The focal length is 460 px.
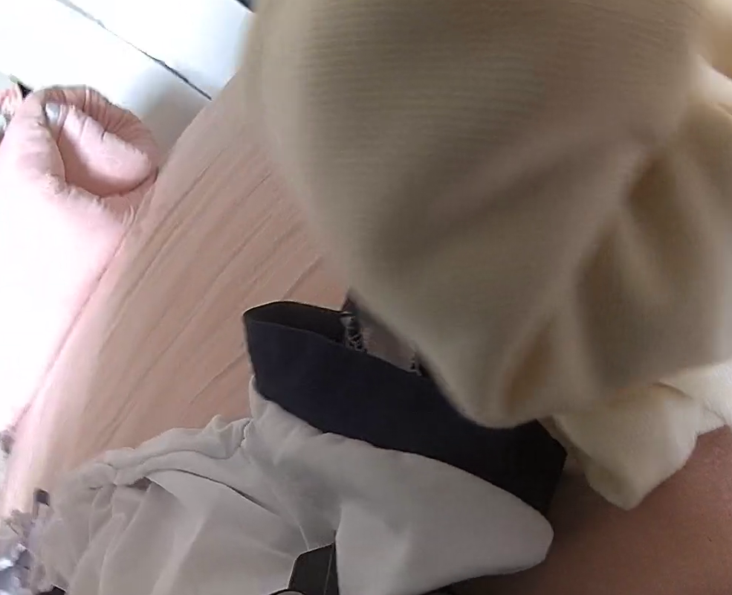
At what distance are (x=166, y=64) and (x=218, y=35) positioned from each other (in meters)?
0.240

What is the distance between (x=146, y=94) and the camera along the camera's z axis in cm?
165.8

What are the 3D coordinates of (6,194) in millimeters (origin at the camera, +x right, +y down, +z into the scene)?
(-678, -240, 667)

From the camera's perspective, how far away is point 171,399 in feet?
0.705

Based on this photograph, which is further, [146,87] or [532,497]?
[146,87]

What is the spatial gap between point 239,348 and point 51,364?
96.6 centimetres

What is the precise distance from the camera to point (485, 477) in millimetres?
77

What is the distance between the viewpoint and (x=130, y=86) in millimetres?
1622

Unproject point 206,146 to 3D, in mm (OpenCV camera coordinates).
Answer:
(-215, -215, 586)

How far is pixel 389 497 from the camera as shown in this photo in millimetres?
78

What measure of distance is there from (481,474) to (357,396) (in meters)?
0.028

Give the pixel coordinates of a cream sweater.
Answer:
(528, 136)

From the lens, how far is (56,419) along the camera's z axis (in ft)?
1.729

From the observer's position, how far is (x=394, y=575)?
2.68 inches

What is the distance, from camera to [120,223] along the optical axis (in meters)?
0.811

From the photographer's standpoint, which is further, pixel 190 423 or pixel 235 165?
pixel 235 165

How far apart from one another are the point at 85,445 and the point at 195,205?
24.0cm

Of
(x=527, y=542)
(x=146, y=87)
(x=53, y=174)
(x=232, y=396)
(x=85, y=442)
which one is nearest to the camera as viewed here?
(x=527, y=542)
